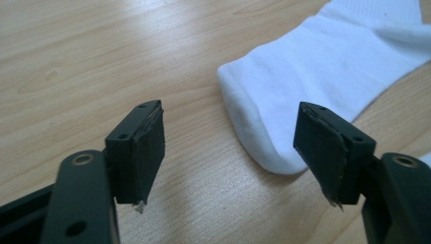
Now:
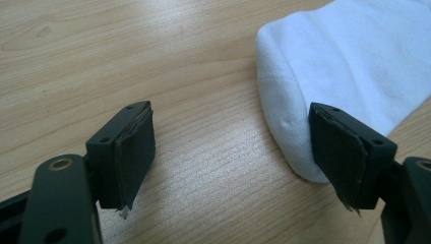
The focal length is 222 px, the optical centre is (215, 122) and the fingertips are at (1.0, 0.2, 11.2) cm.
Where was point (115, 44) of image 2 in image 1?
[108, 81]
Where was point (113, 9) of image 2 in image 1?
[107, 53]
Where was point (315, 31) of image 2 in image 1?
[271, 58]
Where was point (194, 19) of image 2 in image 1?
[173, 56]
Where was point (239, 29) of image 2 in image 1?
[210, 61]
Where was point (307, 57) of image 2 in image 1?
[266, 82]
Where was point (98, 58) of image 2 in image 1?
[94, 93]
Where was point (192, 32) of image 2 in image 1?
[171, 66]
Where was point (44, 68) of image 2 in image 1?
[51, 105]
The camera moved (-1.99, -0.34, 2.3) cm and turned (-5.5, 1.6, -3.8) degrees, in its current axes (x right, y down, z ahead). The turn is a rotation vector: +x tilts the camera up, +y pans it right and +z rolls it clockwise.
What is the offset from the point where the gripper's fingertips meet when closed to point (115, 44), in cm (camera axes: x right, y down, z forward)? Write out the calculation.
Same point in image 1: (108, 81)
Lens distortion: small
Corrected for the turn = (108, 81) rotated by (5.5, -1.6, 3.8) degrees = (101, 50)
Shift in x = 101 − 115 = -14 px
Pixels from centre = 101 − 215 = -114 px
Depth = (focal length × move right − pixels from centre × move ahead) / shift = (222 × (-1.99) − (-114) × 2.3) / (-14) = (-441.78 − (-262.2)) / (-14) = -179.58 / (-14) = 12.8 cm
Right of the camera = (x − centre x) × depth / focal length = (115 − 215) × 12.8 / 222 = -5.8 cm
Down from the camera = (y − centre y) × depth / focal length = (44 − 122) × 12.8 / 222 = -4.5 cm
From the fingertips = (right, down, depth) − fingertips = (-5.8, -4.5, 12.8) − (1.0, 0.2, 11.2) = (-6.8, -4.7, 1.6) cm
Between the fingers? no
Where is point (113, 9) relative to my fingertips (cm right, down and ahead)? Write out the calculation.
Same point in image 1: (107, 53)
Lens distortion: small
Corrected for the turn = (107, 53) rotated by (5.5, -1.6, 3.8) degrees = (101, 20)
Shift in x = 101 − 113 = -12 px
Pixels from centre = 101 − 215 = -114 px
Depth = (focal length × move right − pixels from centre × move ahead) / shift = (222 × (-1.99) − (-114) × 2.3) / (-12) = (-441.78 − (-262.2)) / (-12) = -179.58 / (-12) = 15.0 cm
Right of the camera = (x − centre x) × depth / focal length = (113 − 215) × 15.0 / 222 = -6.9 cm
Down from the camera = (y − centre y) × depth / focal length = (9 − 122) × 15.0 / 222 = -7.6 cm
From the fingertips = (right, down, depth) − fingertips = (-6.9, -7.6, 15.0) − (1.0, 0.2, 11.2) = (-7.9, -7.8, 3.8) cm
Between the fingers? no
